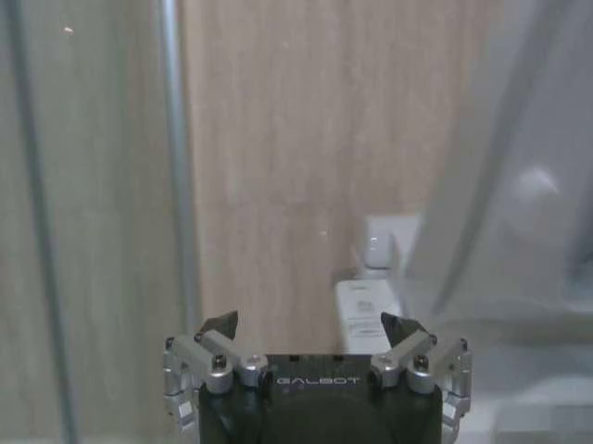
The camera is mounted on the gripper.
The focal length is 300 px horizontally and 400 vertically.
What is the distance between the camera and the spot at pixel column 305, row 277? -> Roughly 74.1 cm from the viewpoint.
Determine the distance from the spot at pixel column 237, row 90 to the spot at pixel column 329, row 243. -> 34.6 cm
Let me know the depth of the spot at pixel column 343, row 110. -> About 70.5 cm.
